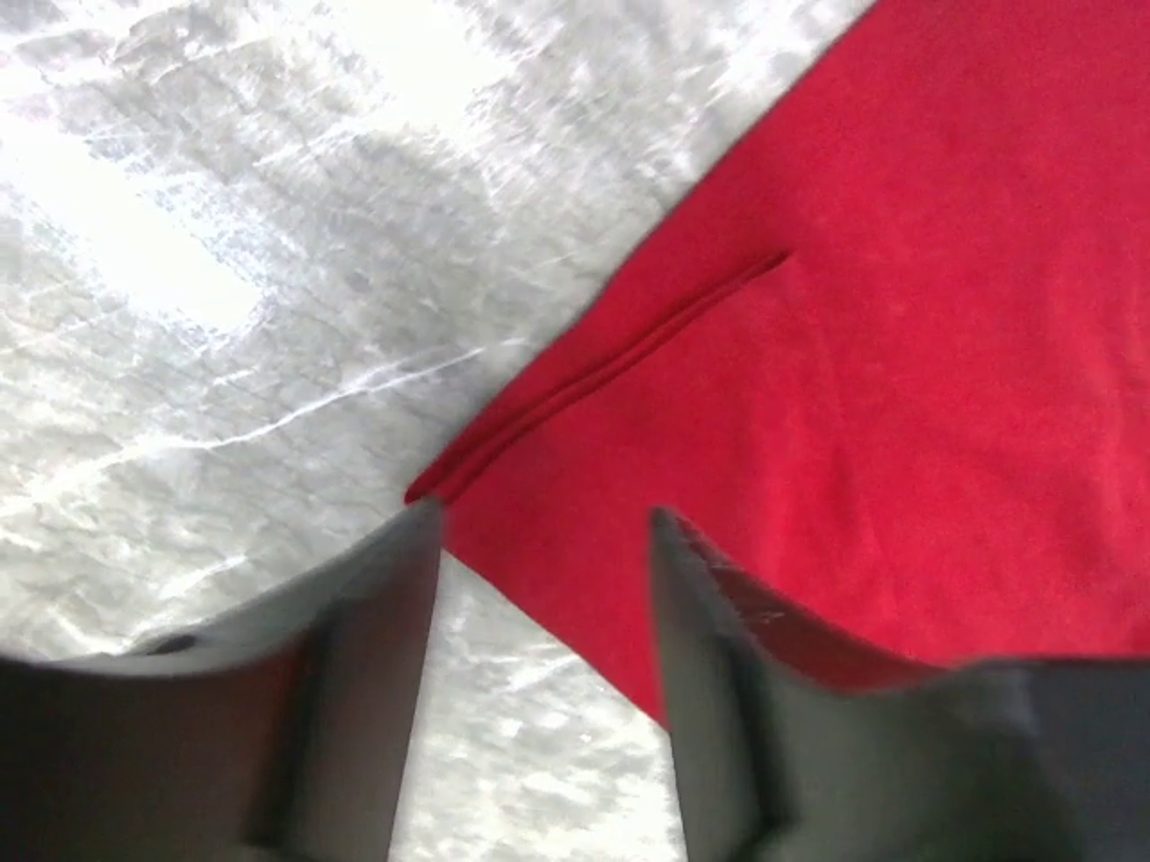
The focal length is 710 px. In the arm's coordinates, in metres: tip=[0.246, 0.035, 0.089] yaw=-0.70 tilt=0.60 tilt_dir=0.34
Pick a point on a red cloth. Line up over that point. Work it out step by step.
Red cloth: pixel (868, 360)
Going straight down, the gripper lands at: (471, 401)
Gap right in the picture ≈ 0.148 m
Gap up in the picture ≈ 0.003 m
Picture right, in the arm's axes = (cos(yaw), sin(yaw)) = (cos(-0.70), sin(-0.70)) = (0.765, -0.644)
Picture up, in the arm's axes = (-sin(yaw), cos(yaw)) = (0.644, 0.765)
Move = gap right × picture right + gap up × picture up = 0.148 × (0.765, -0.644) + 0.003 × (0.644, 0.765) = (0.115, -0.093) m
Goal = tip + move = (0.246, 0.035) + (0.115, -0.093) = (0.361, -0.058) m
Length of the move = √(0.115² + (-0.093)²) = 0.148 m
Already lined up (within 0.02 m)? 0.148 ≥ 0.02, so no
